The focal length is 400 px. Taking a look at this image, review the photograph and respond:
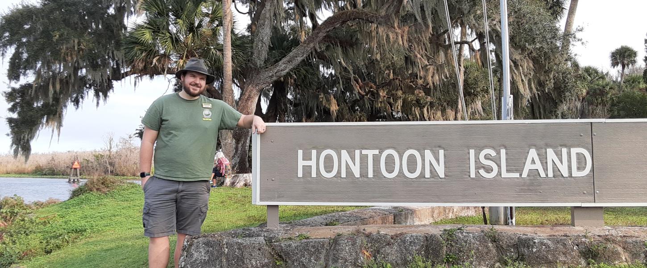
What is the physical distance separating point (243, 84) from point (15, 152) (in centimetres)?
775

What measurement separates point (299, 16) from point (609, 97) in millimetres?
15975

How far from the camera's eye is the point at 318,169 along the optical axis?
10.0 ft

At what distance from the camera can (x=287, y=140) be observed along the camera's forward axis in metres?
3.07

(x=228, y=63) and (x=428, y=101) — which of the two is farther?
(x=428, y=101)

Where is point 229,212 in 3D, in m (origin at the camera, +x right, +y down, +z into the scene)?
(-1.46, 1.22, 6.18)

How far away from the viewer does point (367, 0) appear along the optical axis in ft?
38.7

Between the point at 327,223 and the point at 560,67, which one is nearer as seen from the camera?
the point at 327,223

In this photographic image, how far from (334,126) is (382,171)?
0.51 m

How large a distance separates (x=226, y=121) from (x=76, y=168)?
17142mm

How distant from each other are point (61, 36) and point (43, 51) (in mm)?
738

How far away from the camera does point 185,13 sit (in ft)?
32.5

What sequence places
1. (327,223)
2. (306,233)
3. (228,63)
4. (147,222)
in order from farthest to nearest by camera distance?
1. (228,63)
2. (327,223)
3. (306,233)
4. (147,222)

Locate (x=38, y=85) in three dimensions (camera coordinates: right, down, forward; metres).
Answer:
(-8.87, -1.50, 12.31)

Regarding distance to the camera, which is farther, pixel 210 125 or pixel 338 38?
pixel 338 38

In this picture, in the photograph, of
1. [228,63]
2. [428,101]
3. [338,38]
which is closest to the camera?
[228,63]

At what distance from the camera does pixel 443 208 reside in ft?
17.3

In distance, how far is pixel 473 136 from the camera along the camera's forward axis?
3.02 meters

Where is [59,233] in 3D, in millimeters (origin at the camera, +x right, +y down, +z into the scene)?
(-3394, 1282, 5094)

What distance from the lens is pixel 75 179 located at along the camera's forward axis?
16141mm

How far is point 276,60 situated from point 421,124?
365 inches

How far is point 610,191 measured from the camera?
9.70ft

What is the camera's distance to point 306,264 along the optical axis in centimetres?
271
